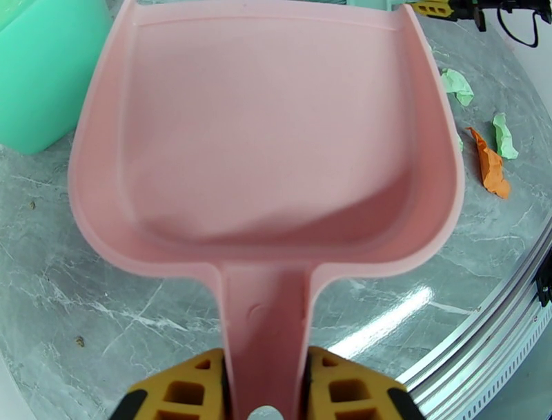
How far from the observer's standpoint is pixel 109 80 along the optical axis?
0.095 metres

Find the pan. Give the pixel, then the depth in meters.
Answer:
(269,132), 0.110 meters

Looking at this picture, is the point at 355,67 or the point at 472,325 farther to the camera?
the point at 472,325

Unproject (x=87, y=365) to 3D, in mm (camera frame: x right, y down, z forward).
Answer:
(-196, 160, 229)

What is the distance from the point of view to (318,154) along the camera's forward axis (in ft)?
0.361

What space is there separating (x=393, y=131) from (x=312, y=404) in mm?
105

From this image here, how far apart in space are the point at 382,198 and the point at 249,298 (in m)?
0.068

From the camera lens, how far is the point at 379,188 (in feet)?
0.358

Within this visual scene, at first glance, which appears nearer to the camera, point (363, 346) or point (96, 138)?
point (96, 138)

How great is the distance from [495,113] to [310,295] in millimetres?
472

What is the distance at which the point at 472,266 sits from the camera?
281 millimetres

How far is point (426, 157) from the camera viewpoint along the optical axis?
0.101 meters

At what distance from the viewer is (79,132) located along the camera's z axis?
8.2cm

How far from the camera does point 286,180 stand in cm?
10.9

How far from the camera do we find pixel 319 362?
79 millimetres

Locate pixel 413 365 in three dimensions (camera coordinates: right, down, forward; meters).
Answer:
(0.160, 0.165, 0.258)

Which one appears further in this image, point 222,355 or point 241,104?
point 241,104

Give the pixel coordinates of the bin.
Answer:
[42,69]

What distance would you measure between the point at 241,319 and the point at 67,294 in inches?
10.68
